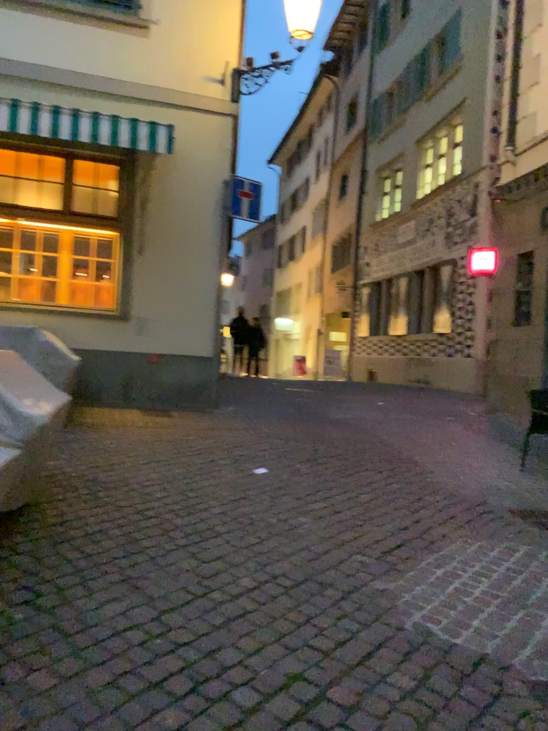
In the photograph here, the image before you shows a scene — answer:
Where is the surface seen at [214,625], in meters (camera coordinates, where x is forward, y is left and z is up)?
(2.53, 0.24, -1.11)

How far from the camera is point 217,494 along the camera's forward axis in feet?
14.0

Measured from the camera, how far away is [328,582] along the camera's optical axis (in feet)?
10.0

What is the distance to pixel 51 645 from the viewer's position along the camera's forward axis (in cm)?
225

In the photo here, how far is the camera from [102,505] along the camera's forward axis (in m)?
3.76

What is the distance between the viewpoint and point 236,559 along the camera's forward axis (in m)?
3.20

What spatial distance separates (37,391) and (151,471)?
140 cm

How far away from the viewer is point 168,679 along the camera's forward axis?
2.13 metres

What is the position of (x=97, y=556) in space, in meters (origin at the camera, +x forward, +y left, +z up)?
(3.04, 0.88, -0.99)

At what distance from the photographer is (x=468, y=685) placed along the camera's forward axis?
2291 millimetres

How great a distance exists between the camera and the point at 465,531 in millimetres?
4066

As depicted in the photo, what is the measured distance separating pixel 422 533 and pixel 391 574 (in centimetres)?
76

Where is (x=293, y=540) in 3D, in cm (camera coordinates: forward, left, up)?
(358, -12, -107)

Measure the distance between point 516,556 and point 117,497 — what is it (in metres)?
2.52

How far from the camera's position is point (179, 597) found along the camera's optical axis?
2732mm

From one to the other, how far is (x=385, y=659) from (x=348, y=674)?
20 cm
